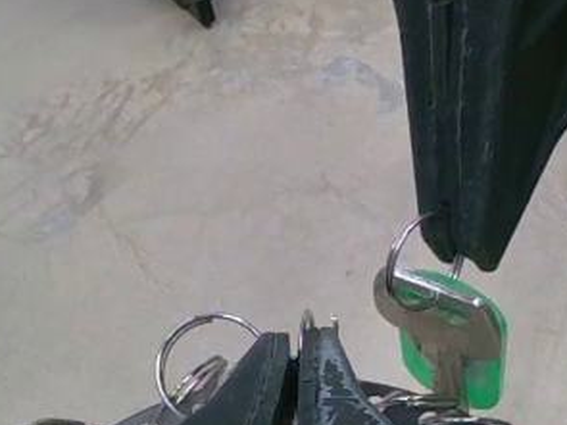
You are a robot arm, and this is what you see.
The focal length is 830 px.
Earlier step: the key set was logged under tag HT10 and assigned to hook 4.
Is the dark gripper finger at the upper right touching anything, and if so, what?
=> Yes, its tip appears to be touching or holding a metal ring with a key on it.
Taking depth into account, what's the distance between the point at (393,99) and the point at (39,60) in cm?
=> 19.4 centimetres
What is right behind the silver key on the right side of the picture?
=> A flat green piece.
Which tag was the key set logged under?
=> The key set was logged under tag HT10.
Quick check: how far is the point at (148,399) from the point at (373,10) in cm?
=> 26.3 centimetres
The point at (514,316) and the spot at (456,329): distance in cm?
=> 17.6 centimetres
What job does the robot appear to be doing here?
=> It seems to be picking up or moving keys on metal rings.
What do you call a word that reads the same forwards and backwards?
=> A word that reads the same in both directions is called a palindrome.
